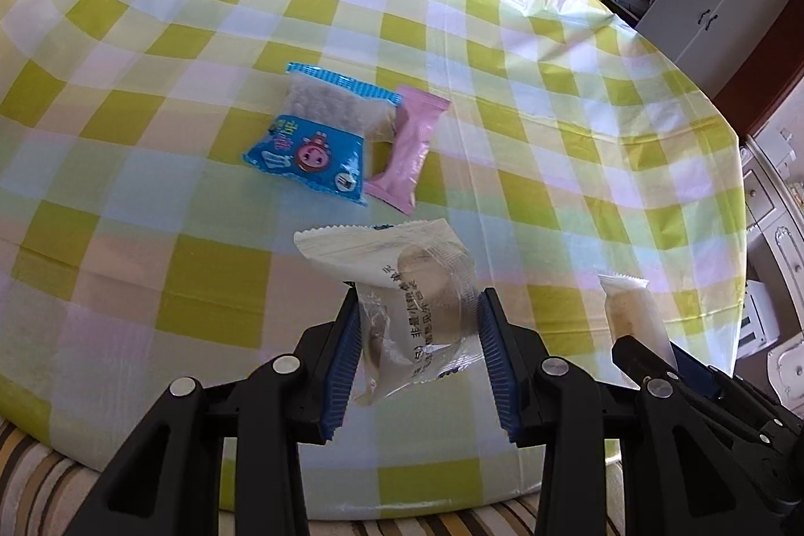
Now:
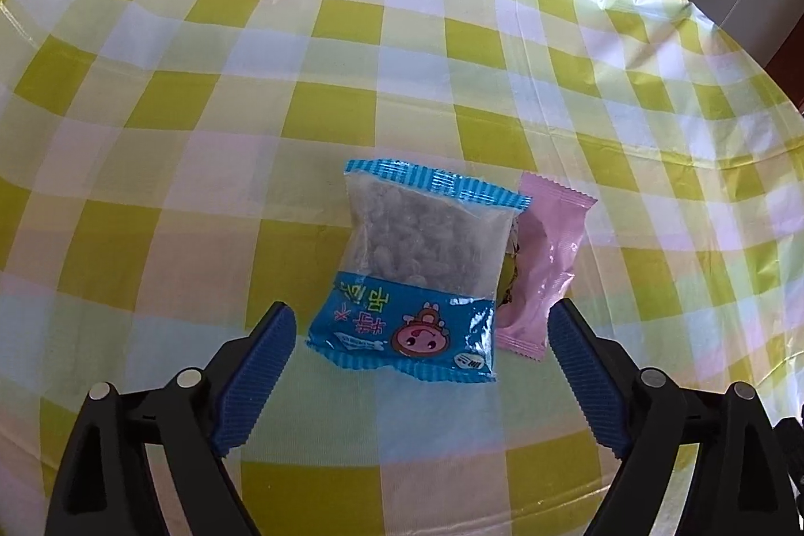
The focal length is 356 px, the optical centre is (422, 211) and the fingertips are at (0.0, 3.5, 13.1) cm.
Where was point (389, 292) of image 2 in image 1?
[298, 123]
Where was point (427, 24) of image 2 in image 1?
[370, 15]
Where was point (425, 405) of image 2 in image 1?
[315, 217]
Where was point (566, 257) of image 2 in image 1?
[423, 132]
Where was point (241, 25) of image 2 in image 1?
[234, 3]
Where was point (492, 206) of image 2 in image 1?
[375, 98]
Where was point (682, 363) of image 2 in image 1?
[559, 267]
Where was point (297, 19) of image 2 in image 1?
[275, 4]
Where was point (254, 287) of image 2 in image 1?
[218, 139]
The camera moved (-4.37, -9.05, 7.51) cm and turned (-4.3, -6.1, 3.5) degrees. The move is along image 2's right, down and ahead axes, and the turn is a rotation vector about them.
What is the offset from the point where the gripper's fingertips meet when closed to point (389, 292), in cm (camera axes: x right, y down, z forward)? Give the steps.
Same point in image 1: (298, 123)
Lens distortion: small
With the camera's turn undone = (298, 123) rotated by (4.3, 6.1, -3.5) degrees = (331, 104)
Shift in y = 104 − 292 = -188 px
Pixels from centre = 104 − 211 = -107 px
Depth = (focal length × move down − pixels from centre × move ahead) ÷ shift = (356 × (-9.05) − (-107) × 7.51) ÷ (-188) = (-3221.8 − (-803.57)) ÷ (-188) = -2418.23 ÷ (-188) = 12.9 cm
Right of the camera = (x − centre x) × depth ÷ focal length = (389 − 422) × 12.9 ÷ 356 = -1.2 cm
Down from the camera = (y − centre y) × depth ÷ focal length = (292 − 211) × 12.9 ÷ 356 = 2.9 cm
From the fingertips = (right, down, depth) − fingertips = (-1.2, 2.9, 12.9) − (0.0, 3.5, 13.1) = (-1.2, -0.6, -0.2) cm
Would the fingertips close on that exact spot? yes
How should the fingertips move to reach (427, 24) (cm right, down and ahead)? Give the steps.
Same point in image 1: (370, 15)
Lens distortion: too large to triangulate
Depth ≈ 28.7 cm
Right of the camera ≈ 0.5 cm
Down from the camera ≈ -16.8 cm
From the fingertips = (right, down, depth) − fingertips = (0.5, -16.8, 28.7) − (0.0, 3.5, 13.1) = (0.5, -20.3, 15.6) cm
Would the fingertips close on that exact spot? no
